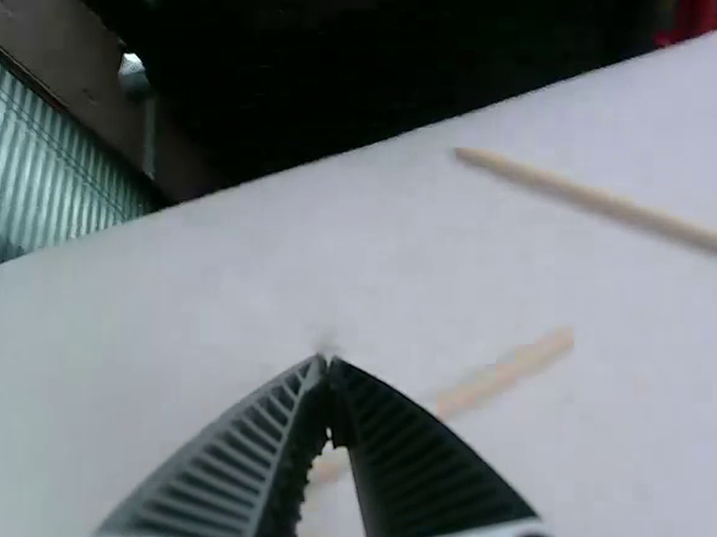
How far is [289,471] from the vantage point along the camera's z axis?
0.102 metres

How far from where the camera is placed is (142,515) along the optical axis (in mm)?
87

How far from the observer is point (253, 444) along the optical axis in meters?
0.102

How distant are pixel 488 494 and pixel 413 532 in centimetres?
1.4

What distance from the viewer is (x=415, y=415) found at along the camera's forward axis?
11.2 centimetres

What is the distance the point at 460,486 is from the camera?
9.5 centimetres

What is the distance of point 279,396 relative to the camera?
4.71 inches

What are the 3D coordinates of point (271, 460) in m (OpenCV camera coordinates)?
(-0.015, 0.034, 0.099)

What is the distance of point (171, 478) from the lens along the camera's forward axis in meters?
0.093

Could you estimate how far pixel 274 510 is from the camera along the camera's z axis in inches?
3.68

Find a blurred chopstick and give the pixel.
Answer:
(504, 366)

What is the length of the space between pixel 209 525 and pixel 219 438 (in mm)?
19

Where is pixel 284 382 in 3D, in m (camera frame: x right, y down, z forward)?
(-0.016, 0.025, 0.122)

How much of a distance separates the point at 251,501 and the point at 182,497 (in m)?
0.011
